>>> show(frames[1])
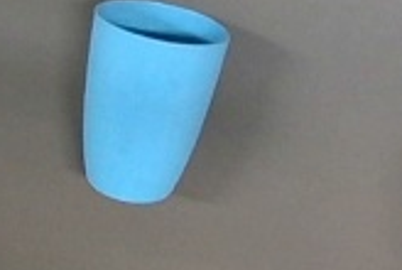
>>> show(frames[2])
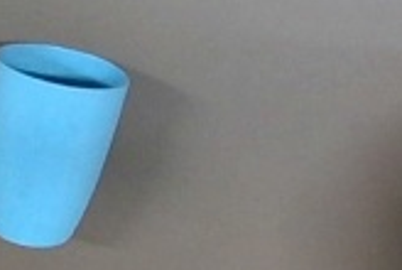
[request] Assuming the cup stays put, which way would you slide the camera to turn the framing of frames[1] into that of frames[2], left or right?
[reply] right
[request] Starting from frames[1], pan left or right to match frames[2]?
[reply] right
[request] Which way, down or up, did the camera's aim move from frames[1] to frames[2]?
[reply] up
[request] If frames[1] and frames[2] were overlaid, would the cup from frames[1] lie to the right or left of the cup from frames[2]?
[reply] right
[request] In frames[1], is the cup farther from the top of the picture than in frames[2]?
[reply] no
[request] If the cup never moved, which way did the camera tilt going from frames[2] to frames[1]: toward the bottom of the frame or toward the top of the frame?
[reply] toward the bottom of the frame
